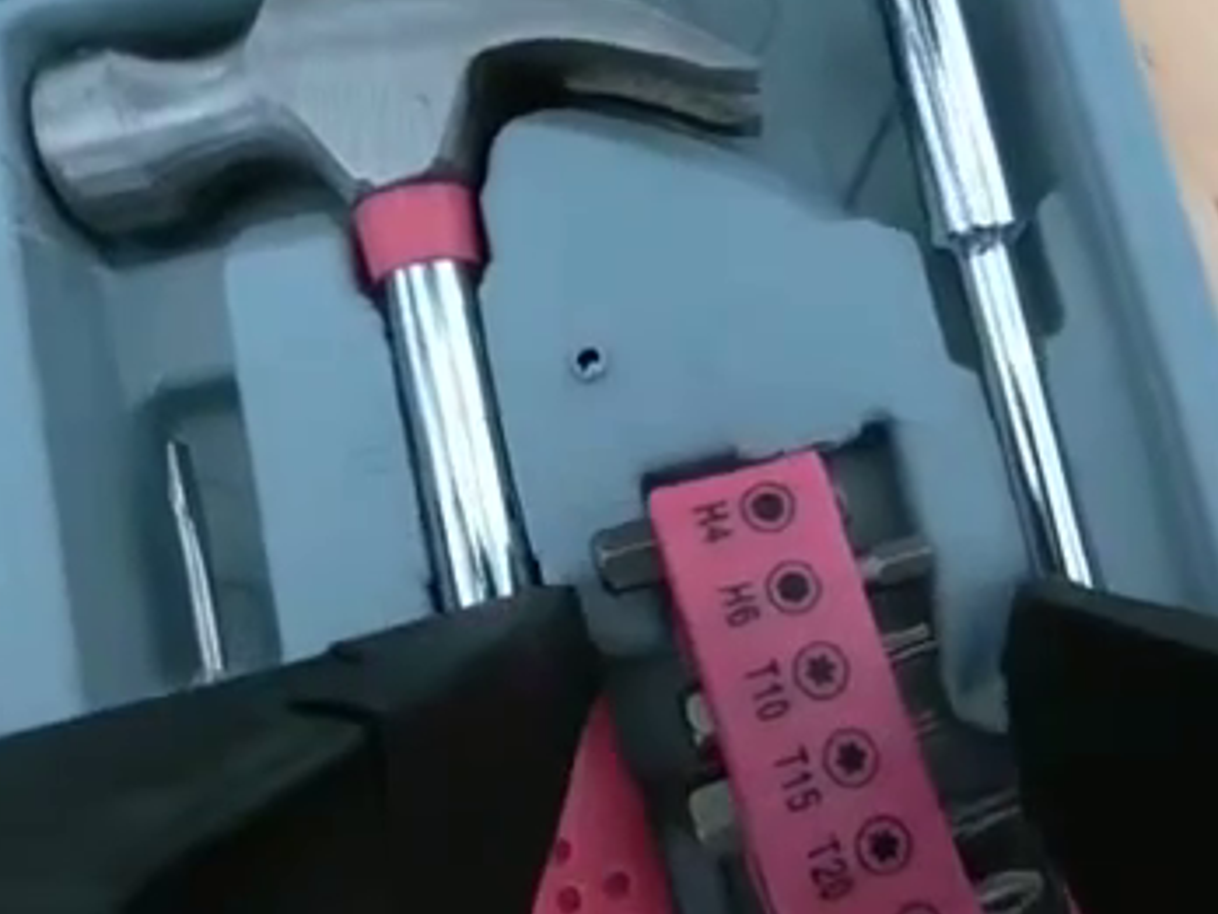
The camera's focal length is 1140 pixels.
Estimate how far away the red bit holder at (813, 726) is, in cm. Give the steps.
Real size ≈ 1.7 cm
Edges: (726, 771), (908, 707)
Size in the image = sqrt((908 - 726)^2 + (771 - 707)^2) = 193 px
Distance from the camera = focal length * real size / size in the image = 1140 * 1.7 / 193 = 10.0 cm
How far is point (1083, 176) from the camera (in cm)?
11.1
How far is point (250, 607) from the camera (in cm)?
12.1
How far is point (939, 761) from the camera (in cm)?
10.6
